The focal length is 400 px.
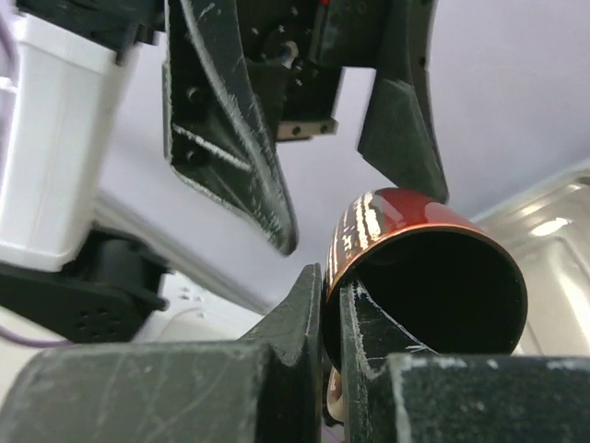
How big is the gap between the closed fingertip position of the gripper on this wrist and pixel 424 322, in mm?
43

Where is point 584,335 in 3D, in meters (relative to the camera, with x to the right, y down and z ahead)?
(0.315, 0.124, 0.400)

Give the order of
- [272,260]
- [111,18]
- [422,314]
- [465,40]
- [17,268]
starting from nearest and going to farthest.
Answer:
[422,314] → [111,18] → [17,268] → [465,40] → [272,260]

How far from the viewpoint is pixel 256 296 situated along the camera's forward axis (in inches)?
33.29

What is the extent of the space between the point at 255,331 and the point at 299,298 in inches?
0.85

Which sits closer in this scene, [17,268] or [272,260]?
[17,268]

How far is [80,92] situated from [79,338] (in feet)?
0.68

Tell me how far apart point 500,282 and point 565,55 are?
506 millimetres

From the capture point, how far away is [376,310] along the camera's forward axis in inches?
3.83

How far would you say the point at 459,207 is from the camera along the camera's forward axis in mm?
658

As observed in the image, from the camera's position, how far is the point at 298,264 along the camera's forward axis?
30.72 inches

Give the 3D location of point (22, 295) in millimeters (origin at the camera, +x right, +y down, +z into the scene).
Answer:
(-209, 57, 328)

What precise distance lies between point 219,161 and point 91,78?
0.13 metres

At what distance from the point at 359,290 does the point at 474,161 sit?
1.852 feet

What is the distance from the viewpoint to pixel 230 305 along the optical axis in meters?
0.43

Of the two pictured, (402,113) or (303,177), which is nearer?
(402,113)

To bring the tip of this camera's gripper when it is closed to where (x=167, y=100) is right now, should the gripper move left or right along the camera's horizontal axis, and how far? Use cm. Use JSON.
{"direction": "left", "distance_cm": 6.8}

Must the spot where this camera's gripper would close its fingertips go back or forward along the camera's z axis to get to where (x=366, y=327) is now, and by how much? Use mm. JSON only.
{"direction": "back", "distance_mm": 61}

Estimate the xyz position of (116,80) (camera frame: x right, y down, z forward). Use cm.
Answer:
(-11.4, -9.0, 27.0)

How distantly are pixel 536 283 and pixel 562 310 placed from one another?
0.05m

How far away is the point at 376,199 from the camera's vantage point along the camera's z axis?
150 mm

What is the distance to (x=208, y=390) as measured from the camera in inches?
1.28

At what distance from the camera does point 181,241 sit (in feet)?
2.47

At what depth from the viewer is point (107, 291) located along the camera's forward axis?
1.112 ft

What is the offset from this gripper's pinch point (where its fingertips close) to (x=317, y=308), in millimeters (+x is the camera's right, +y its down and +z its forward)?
(-8, -6, -46)

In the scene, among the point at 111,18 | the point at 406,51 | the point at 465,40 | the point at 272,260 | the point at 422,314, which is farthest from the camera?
the point at 272,260
